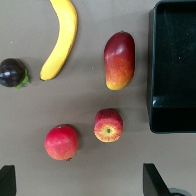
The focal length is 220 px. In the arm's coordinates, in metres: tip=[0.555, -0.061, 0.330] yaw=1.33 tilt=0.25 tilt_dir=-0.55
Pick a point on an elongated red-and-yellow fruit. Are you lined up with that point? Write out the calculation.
Elongated red-and-yellow fruit: at (119, 60)
Where the gripper would land: (100, 66)
Gap right in the picture ≈ 0.039 m
Gap up in the picture ≈ 0.026 m
Picture right, in the arm's axes = (cos(yaw), sin(yaw)) = (cos(1.33), sin(1.33)) = (0.238, 0.971)
Picture up, in the arm's axes = (-sin(yaw), cos(yaw)) = (-0.971, 0.238)
Move = gap right · picture right + gap up · picture up = 0.039 · (0.238, 0.971) + 0.026 · (-0.971, 0.238) = (-0.016, 0.044) m
New position = tip + move = (0.555, -0.061) + (-0.016, 0.044) = (0.539, -0.017) m
Length of the move = √((-0.016)² + 0.044²) = 0.047 m
Lined up (within 0.02 m)? 0.047 ≥ 0.02, so no
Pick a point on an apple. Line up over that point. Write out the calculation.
Apple: at (107, 124)
Where the gripper would land: (100, 66)
Gap right in the picture ≈ 0.016 m
Gap up in the picture ≈ -0.112 m
Picture right, in the arm's axes = (cos(yaw), sin(yaw)) = (cos(1.33), sin(1.33)) = (0.238, 0.971)
Picture up, in the arm's axes = (-sin(yaw), cos(yaw)) = (-0.971, 0.238)
Move = gap right · picture right + gap up · picture up = 0.016 · (0.238, 0.971) + (-0.112) · (-0.971, 0.238) = (0.113, -0.011) m
New position = tip + move = (0.555, -0.061) + (0.113, -0.011) = (0.668, -0.072) m
Length of the move = √(0.113² + (-0.011)²) = 0.114 m
Lined up before moving (within 0.02 m)? 0.114 ≥ 0.02, so no
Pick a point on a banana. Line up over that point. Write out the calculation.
Banana: at (60, 32)
Where the gripper would land: (100, 66)
Gap right in the picture ≈ -0.077 m
Gap up in the picture ≈ 0.079 m
Picture right, in the arm's axes = (cos(yaw), sin(yaw)) = (cos(1.33), sin(1.33)) = (0.238, 0.971)
Picture up, in the arm's axes = (-sin(yaw), cos(yaw)) = (-0.971, 0.238)
Move = gap right · picture right + gap up · picture up = -0.077 · (0.238, 0.971) + 0.079 · (-0.971, 0.238) = (-0.095, -0.056) m
New position = tip + move = (0.555, -0.061) + (-0.095, -0.056) = (0.460, -0.117) m
Length of the move = √((-0.095)² + (-0.056)²) = 0.110 m
Lined up before moving (within 0.02 m)? 0.110 ≥ 0.02, so no
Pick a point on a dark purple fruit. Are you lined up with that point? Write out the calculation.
Dark purple fruit: at (12, 73)
Where the gripper would land: (100, 66)
Gap right in the picture ≈ -0.181 m
Gap up in the picture ≈ 0.000 m
Picture right, in the arm's axes = (cos(yaw), sin(yaw)) = (cos(1.33), sin(1.33)) = (0.238, 0.971)
Picture up, in the arm's axes = (-sin(yaw), cos(yaw)) = (-0.971, 0.238)
Move = gap right · picture right + gap up · picture up = -0.181 · (0.238, 0.971) + 0.000 · (-0.971, 0.238) = (-0.043, -0.176) m
New position = tip + move = (0.555, -0.061) + (-0.043, -0.176) = (0.512, -0.237) m
Length of the move = √((-0.043)² + (-0.176)²) = 0.181 m
Lined up (within 0.02 m)? 0.181 ≥ 0.02, so no
